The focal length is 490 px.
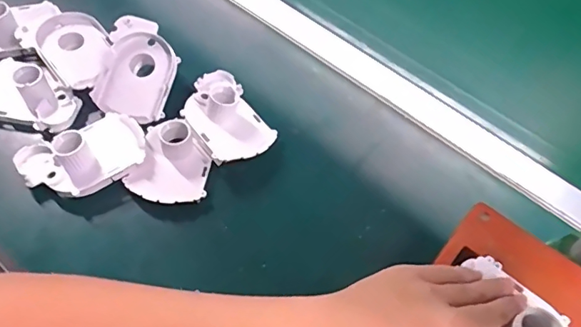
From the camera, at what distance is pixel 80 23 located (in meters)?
0.478

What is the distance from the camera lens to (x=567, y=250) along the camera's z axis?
0.367 m

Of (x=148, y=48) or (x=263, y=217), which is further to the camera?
(x=148, y=48)

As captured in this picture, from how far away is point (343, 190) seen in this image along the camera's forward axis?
429 millimetres

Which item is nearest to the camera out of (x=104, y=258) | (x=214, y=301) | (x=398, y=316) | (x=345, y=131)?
(x=398, y=316)

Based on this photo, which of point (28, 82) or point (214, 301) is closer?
point (214, 301)

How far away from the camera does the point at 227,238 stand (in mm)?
403

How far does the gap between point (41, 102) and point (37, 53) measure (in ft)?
0.194

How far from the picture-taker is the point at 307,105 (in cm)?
47.6

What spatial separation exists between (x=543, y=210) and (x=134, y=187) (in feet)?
1.203

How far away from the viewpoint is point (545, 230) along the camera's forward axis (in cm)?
43.6

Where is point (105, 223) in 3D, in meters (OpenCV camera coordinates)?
(-0.154, 0.050, 0.403)

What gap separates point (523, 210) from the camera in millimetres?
446

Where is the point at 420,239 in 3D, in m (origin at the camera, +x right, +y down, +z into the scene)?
(0.112, 0.066, 0.421)

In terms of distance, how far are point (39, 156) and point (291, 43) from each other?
0.911ft

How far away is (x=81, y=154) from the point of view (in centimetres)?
40.9

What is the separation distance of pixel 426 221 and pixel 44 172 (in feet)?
1.087

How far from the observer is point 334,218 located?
0.418 metres

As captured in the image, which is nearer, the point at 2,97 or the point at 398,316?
the point at 398,316

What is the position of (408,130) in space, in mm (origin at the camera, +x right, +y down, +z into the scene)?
(115, -32, 472)

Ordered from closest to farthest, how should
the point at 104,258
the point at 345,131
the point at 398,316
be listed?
the point at 398,316
the point at 104,258
the point at 345,131

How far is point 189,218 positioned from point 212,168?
0.157 feet

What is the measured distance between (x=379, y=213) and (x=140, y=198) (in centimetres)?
20.5
